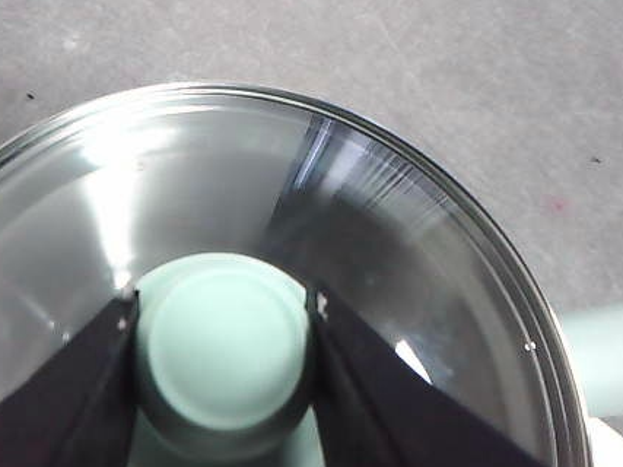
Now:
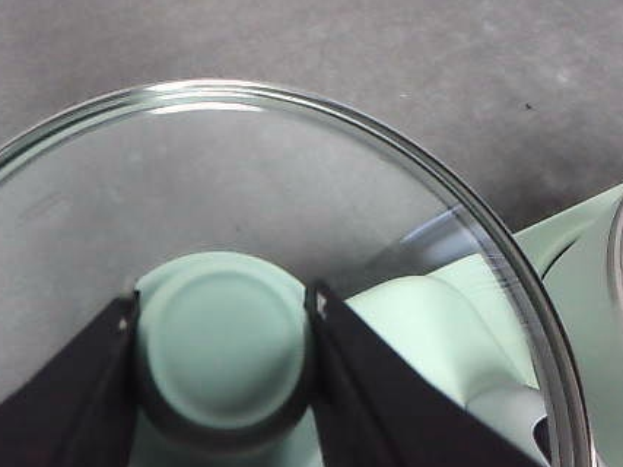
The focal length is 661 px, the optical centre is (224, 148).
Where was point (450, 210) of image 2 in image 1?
moved
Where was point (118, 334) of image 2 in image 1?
on the gripper
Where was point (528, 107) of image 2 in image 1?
[31, 97]
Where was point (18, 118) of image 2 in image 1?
out of view
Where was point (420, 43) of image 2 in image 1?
out of view
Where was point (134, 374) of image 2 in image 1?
on the gripper
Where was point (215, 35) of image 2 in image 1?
out of view
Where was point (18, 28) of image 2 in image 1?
out of view
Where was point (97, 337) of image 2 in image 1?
on the gripper
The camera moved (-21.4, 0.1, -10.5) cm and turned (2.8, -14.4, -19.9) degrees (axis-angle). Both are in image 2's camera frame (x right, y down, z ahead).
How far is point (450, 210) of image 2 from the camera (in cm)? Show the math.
Same point in image 1: it moved, so can't triangulate
Depth by eye ≈ 16.5 cm
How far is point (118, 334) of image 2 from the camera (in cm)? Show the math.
Same point in image 1: it moves with the camera, so can't triangulate
Depth by eye ≈ 10.1 cm
